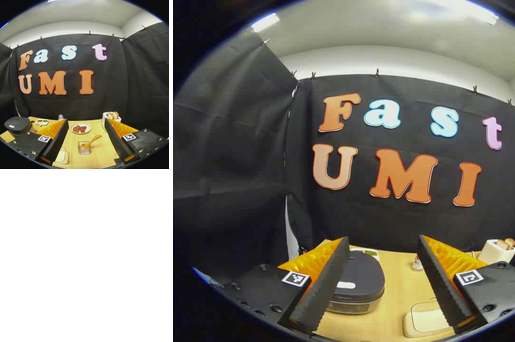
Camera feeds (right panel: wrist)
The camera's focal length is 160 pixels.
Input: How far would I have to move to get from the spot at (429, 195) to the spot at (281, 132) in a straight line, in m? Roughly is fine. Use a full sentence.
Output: The estimated distance from the spot at (281, 132) to the spot at (429, 195) is 1.12 meters.
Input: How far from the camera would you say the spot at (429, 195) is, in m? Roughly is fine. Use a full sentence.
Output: The distance between the camera and the spot at (429, 195) comes out to 0.76 meters.
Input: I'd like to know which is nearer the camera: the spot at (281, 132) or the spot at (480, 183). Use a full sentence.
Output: Between the spot at (281, 132) and the spot at (480, 183), the one that comes first in depth is the spot at (480, 183).
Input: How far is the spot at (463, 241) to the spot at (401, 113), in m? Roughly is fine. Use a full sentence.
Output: The actual distance between the spot at (463, 241) and the spot at (401, 113) is close to 1.05 meters.
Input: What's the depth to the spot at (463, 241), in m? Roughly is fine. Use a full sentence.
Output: From the lens, the spot at (463, 241) is about 0.65 meters away.
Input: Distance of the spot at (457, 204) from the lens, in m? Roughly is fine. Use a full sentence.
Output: The camera sees the spot at (457, 204) at a depth of 0.70 meters.
